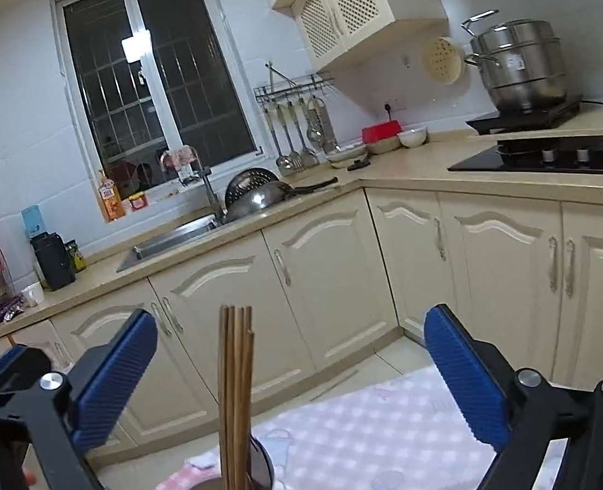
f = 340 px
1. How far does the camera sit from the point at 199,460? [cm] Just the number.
33.9
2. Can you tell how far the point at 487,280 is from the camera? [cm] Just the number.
84.7
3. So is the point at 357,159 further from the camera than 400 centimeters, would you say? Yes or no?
No
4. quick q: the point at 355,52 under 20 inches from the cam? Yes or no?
No
